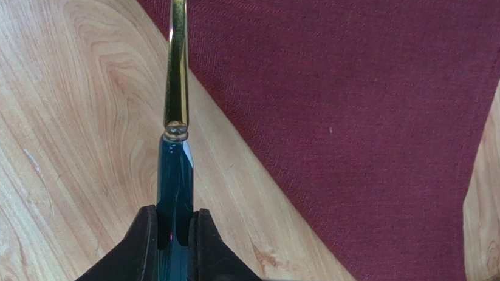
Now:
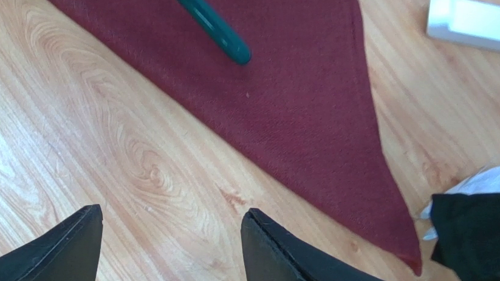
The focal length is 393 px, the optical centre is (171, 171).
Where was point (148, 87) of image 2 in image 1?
[194, 88]
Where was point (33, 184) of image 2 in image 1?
out of view
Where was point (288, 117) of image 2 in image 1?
[369, 166]
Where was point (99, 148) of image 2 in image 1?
[102, 170]
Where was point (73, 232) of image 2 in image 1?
on the gripper
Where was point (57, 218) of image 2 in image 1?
[24, 259]
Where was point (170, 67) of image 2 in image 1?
[236, 65]
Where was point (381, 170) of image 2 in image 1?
[453, 257]
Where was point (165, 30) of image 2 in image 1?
[244, 0]
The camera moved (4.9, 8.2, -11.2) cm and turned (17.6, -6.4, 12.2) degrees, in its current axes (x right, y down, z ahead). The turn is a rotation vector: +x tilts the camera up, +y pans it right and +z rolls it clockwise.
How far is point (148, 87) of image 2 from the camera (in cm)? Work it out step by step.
In image 1: (194, 88)
Lens distortion: small
With the camera's turn undone = (194, 88) rotated by (-17.6, 6.4, -12.2) degrees = (232, 201)
Disparity in y = 201 - 87 = 114 px
Pixels from centre = 201 - 171 = 30 px
Depth = (focal length × move down - pixels from centre × move ahead) / disparity = (393 × 8.2 - 30 × (-11.2)) / 114 = (3222.6 - (-336)) / 114 = 3558.6 / 114 = 31.2 cm
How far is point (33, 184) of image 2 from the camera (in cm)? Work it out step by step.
In image 1: out of view, so can't triangulate
Depth ≈ 29.2 cm
